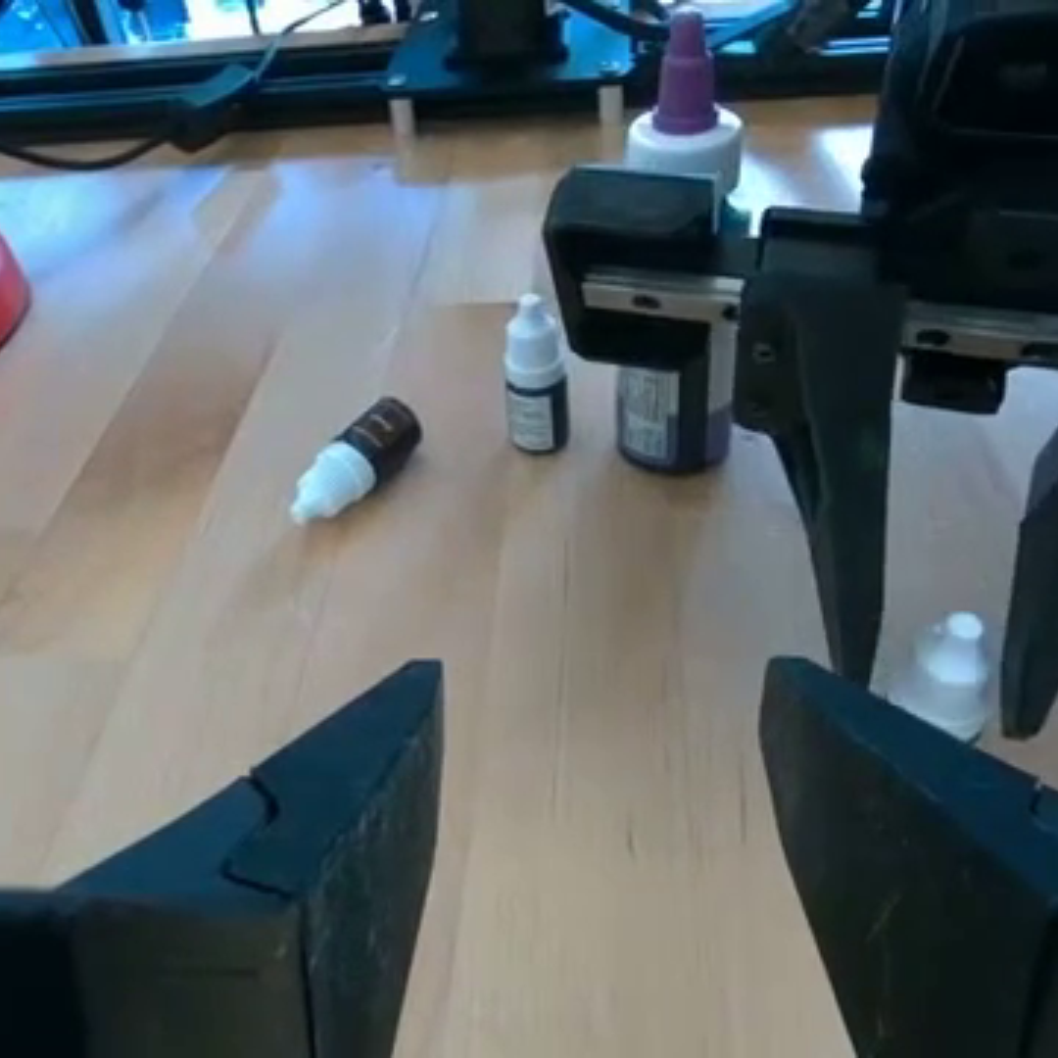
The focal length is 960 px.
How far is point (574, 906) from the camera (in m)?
0.19
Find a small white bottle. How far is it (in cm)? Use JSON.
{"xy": [530, 362], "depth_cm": 27.1}
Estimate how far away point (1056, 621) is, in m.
0.17
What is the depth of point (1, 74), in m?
0.56
